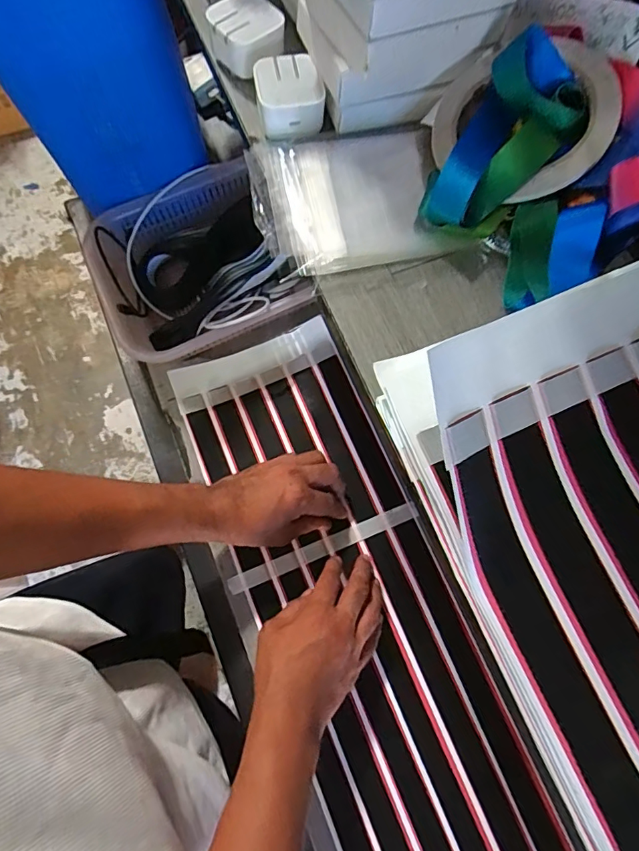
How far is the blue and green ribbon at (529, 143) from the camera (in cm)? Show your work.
Edge pixels: (529, 26), (529, 306)
True size: about 17.6 cm
Apparent size = 306 - 26 = 280 px
Focal length: about 480 px
Depth = focal length * true size / apparent size = 480 * 17.6 / 280 = 30.2 cm
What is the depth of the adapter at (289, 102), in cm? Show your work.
Edge pixels: (289, 54), (289, 140)
True size: about 5.9 cm
Apparent size = 140 - 54 = 86 px
Depth = focal length * true size / apparent size = 480 * 5.9 / 86 = 32.9 cm
